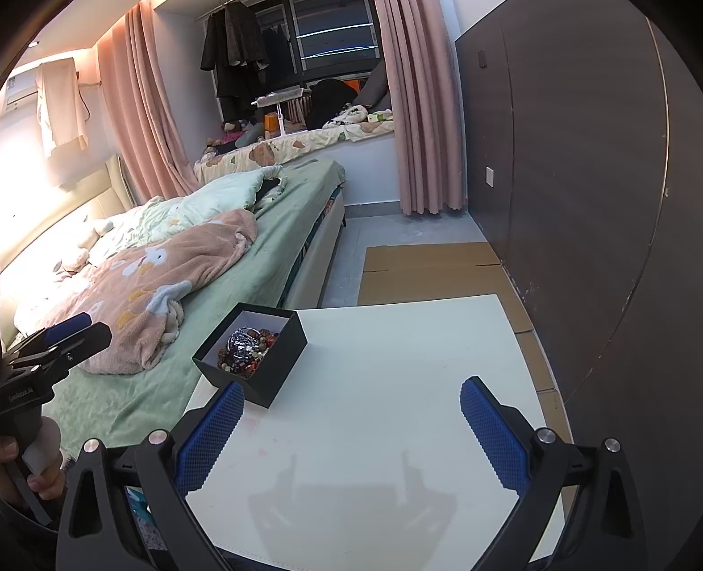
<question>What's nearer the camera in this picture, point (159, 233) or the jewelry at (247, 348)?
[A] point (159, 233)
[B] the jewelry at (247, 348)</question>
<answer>B</answer>
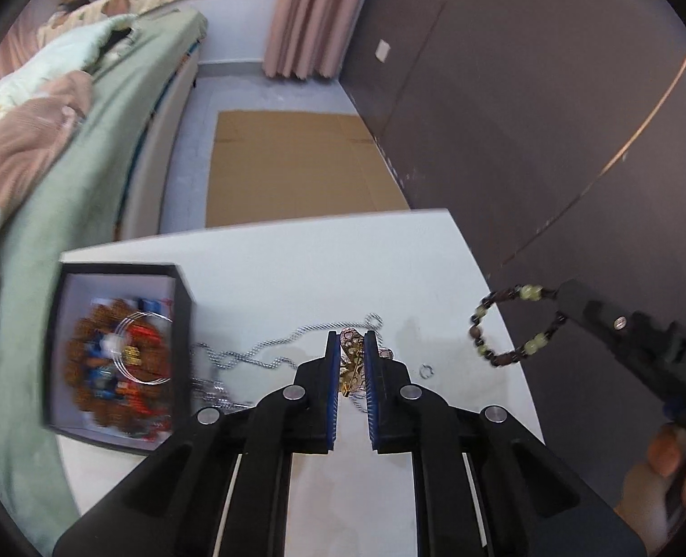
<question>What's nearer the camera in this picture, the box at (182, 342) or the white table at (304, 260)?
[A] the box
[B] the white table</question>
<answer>A</answer>
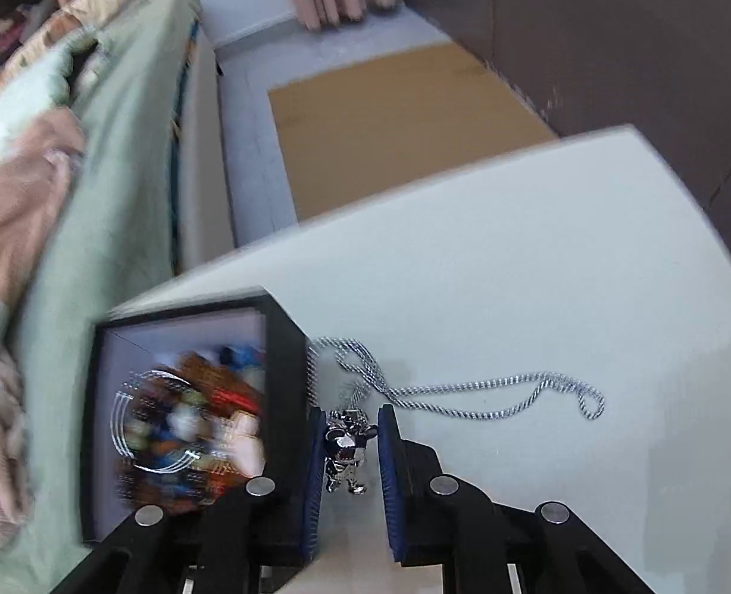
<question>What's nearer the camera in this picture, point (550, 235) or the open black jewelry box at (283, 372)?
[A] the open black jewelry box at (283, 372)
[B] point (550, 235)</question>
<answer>A</answer>
